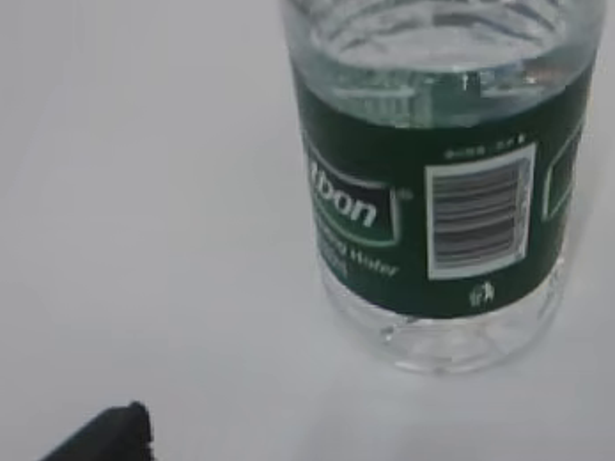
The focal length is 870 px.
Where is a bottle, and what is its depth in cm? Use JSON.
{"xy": [440, 197], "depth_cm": 16.1}
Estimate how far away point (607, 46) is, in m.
0.299
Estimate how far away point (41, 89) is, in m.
0.297
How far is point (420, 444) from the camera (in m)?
0.197
